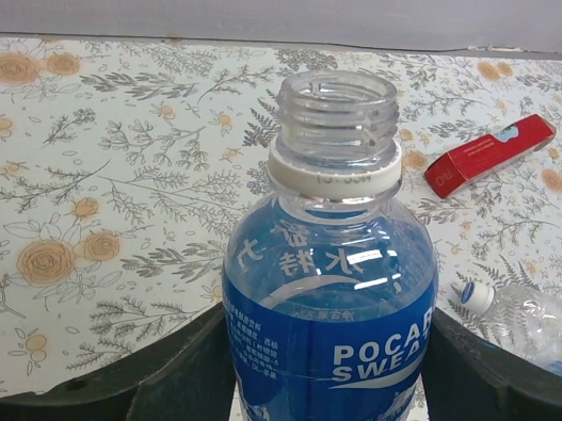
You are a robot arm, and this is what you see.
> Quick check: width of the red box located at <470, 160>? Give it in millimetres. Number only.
42
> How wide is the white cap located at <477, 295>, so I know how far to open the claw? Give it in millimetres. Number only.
31
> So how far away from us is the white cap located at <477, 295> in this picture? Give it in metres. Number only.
0.418
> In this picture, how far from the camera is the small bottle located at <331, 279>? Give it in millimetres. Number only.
95
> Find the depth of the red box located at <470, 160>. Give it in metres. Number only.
0.475
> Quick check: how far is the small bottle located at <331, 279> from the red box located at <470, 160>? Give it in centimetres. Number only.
42.8
